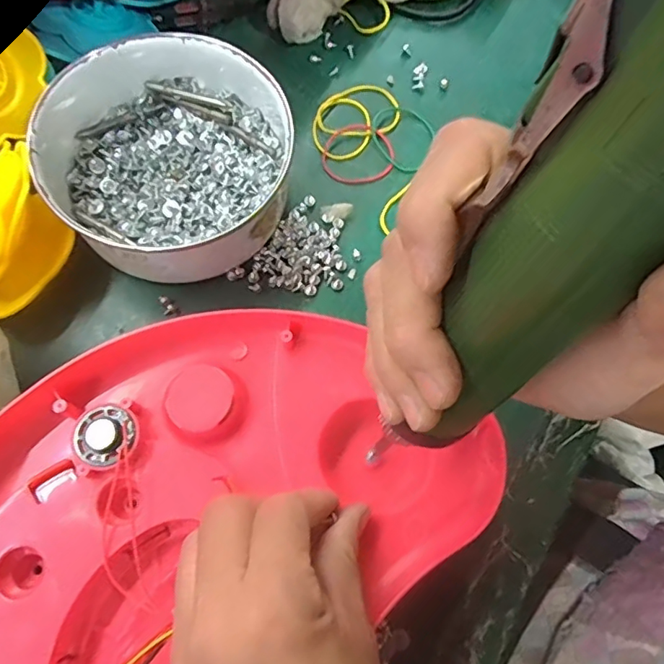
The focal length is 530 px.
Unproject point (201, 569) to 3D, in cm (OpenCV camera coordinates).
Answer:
(-4.8, 8.8, 19.7)

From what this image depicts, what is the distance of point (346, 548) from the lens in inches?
8.79

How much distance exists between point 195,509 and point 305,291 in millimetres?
140

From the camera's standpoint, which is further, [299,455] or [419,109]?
[419,109]

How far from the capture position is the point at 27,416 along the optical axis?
0.833 feet

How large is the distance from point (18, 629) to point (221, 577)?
11.1 cm

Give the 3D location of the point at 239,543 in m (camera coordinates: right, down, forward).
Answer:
(-0.034, 0.079, 0.199)

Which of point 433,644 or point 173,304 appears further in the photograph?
point 173,304

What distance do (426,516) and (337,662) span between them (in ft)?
0.303

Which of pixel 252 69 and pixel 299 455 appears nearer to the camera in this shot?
pixel 299 455

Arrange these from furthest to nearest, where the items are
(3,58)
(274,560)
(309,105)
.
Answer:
(309,105)
(3,58)
(274,560)

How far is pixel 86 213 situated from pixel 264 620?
0.252m

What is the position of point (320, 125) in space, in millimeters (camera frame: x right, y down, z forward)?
(-8, -140, 364)

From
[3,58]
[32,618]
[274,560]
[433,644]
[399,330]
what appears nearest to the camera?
[399,330]

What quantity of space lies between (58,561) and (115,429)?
6.5 cm

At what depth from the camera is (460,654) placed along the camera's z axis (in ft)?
0.886

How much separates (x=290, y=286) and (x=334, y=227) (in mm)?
51

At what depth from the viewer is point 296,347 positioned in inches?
10.97

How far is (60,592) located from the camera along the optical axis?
0.239m

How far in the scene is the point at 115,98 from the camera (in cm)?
33.8

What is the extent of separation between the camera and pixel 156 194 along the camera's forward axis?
33.1cm

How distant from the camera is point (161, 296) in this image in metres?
0.316

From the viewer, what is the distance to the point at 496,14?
0.412 meters
